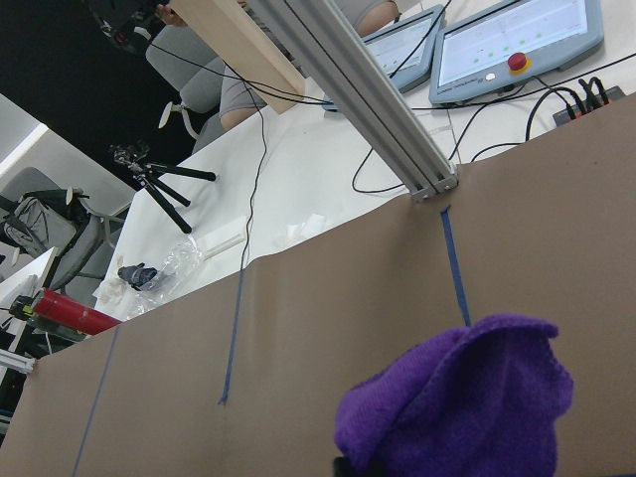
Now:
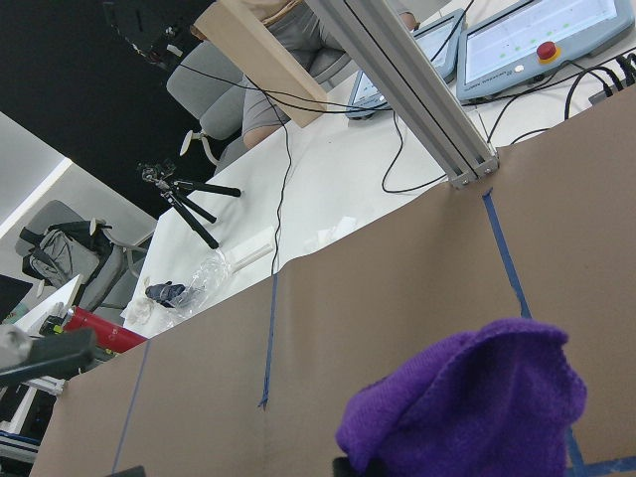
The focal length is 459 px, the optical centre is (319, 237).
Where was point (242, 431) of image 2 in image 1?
[203, 426]
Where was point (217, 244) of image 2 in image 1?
[189, 229]
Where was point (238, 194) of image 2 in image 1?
[213, 178]
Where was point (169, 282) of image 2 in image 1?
[141, 264]
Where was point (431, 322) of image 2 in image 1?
[383, 334]
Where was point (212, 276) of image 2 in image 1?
[183, 263]
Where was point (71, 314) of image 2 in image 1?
[41, 295]
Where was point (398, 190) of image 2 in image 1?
[368, 190]
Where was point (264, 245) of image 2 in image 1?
[236, 235]
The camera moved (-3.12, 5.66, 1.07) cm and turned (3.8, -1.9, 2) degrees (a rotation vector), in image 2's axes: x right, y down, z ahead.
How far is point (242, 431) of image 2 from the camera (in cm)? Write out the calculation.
Match in image 1: (203, 426)
Lens distortion: small
Without the rotation = (203, 426) rotated by (-3.8, 1.9, -2) degrees = (223, 465)
Parallax in y = 465 - 431 = 34 px
Pixels from centre = 465 - 237 = 228 px
Depth = (focal length × move down - pixels from centre × move ahead) / parallax = (459 × 5.66 - 228 × 1.07) / 34 = (2597.94 - 243.96) / 34 = 2353.98 / 34 = 69.2 cm
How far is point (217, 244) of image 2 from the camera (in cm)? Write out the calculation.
Match in image 1: (189, 229)
Lens distortion: small
Without the rotation = (189, 229) rotated by (-3.8, 1.9, -2) degrees = (205, 264)
Parallax in y = 264 - 244 = 20 px
Pixels from centre = 264 - 237 = 27 px
Depth = (focal length × move down - pixels from centre × move ahead) / parallax = (459 × 5.66 - 27 × 1.07) / 20 = (2597.94 - 28.89) / 20 = 2569.05 / 20 = 128.5 cm
